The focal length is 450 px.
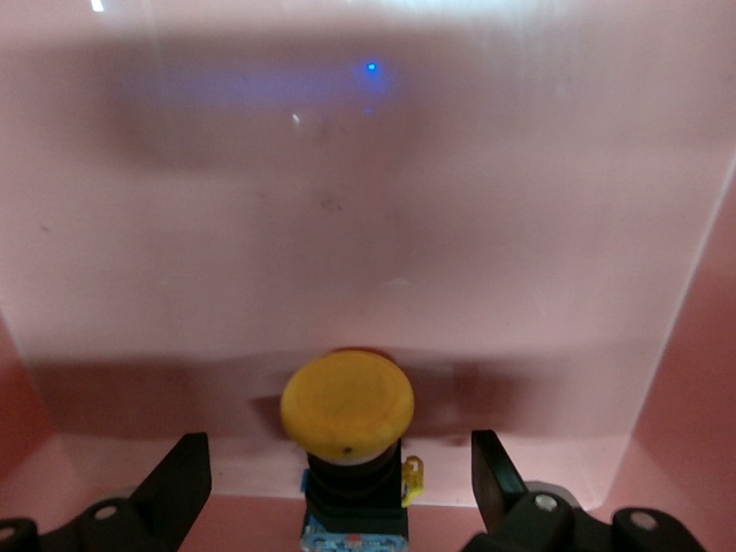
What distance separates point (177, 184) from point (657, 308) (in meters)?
0.15

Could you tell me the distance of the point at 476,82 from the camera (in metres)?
0.11

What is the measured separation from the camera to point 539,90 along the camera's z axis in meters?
0.11

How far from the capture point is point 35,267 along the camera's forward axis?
0.14 m

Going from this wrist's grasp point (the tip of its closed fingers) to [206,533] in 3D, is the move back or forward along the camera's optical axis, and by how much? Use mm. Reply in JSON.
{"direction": "forward", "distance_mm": 22}

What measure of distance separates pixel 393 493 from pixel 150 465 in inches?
4.37

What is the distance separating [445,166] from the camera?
12.2 cm

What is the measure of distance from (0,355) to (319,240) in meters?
0.13

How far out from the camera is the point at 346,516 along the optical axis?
5.94 inches

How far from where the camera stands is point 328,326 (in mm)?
150

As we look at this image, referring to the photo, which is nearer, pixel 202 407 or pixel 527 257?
pixel 527 257

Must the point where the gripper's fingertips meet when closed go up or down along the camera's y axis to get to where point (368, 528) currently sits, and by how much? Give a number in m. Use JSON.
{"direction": "down", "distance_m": 0.026}

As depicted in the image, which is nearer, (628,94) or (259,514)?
(628,94)

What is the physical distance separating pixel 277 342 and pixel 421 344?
50 millimetres

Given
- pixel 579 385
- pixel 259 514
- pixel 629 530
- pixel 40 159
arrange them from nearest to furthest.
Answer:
pixel 629 530 < pixel 40 159 < pixel 579 385 < pixel 259 514

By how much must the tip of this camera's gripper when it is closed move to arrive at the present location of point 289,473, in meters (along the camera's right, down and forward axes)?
(-0.024, 0.023, 0.024)

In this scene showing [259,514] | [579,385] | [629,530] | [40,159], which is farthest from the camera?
[259,514]

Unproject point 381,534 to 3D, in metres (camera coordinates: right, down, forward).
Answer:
(0.004, 0.088, 0.152)

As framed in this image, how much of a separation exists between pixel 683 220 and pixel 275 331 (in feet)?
0.43

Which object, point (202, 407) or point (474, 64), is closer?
point (474, 64)

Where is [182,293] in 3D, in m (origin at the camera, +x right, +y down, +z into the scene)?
(-0.062, 0.005, 0.147)

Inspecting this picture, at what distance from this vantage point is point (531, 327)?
145 millimetres

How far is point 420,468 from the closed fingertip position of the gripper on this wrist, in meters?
0.03

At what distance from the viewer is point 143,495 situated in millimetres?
114

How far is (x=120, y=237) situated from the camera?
0.452 feet

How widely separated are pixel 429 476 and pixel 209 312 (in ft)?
0.36

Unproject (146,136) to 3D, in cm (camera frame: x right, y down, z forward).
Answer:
(-6.2, -3.9, 12.2)
